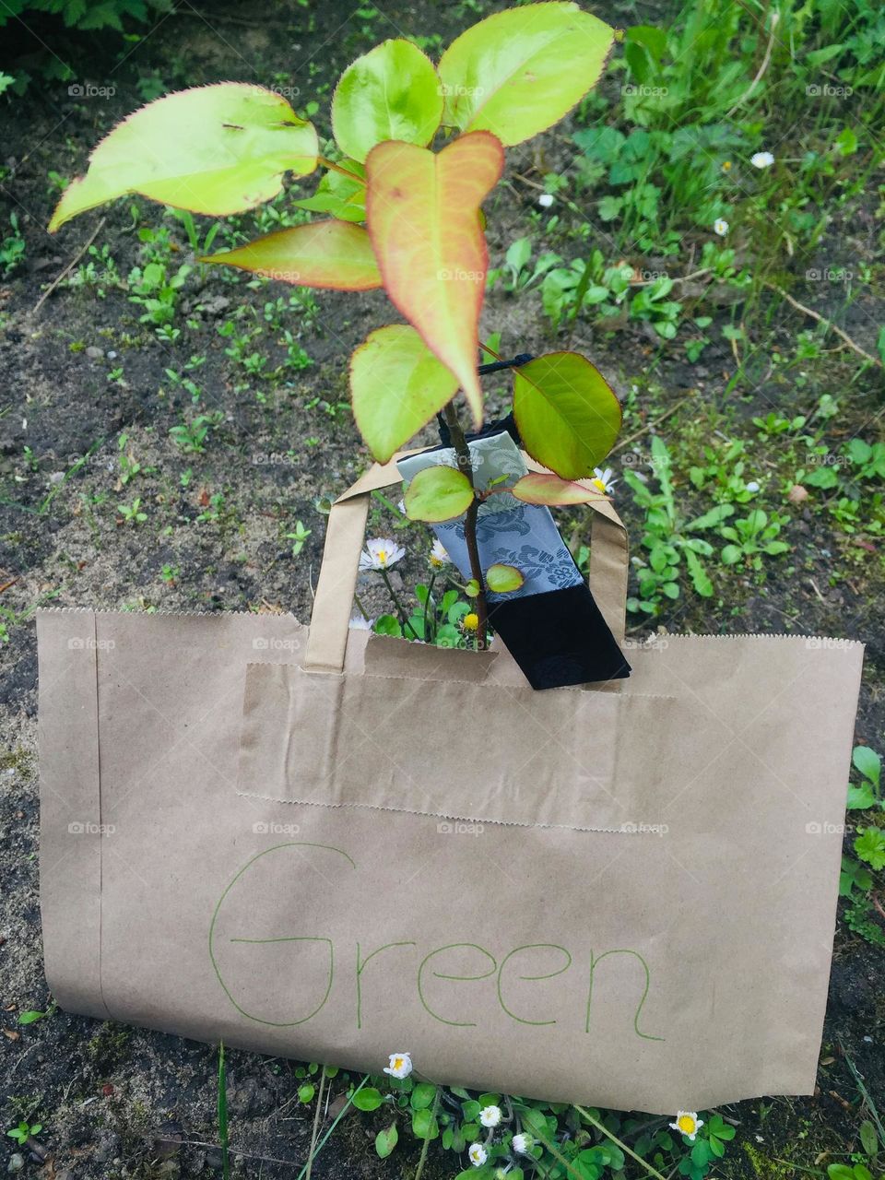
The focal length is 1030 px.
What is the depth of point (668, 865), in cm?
40.5
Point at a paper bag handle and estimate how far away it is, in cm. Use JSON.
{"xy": [354, 538], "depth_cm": 41.8}
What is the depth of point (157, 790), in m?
0.42
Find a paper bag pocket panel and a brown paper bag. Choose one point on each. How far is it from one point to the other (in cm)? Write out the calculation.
Paper bag pocket panel: at (454, 747), depth ≈ 40.9 cm
Brown paper bag: at (451, 847), depth ≈ 40.9 cm
Offset across the image ≈ 4.0 cm
Depth offset = 40.9 − 40.9 = 0.0 cm
Straight-line distance = √(offset across the image² + depth offset²) = √(4.0² + 0.0²) = 4.0 cm
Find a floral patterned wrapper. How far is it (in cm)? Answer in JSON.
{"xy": [544, 565], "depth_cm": 42.4}
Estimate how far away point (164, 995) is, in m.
0.42
